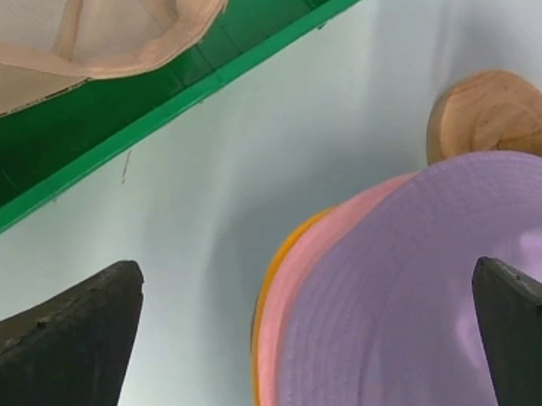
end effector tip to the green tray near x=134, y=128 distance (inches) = 9
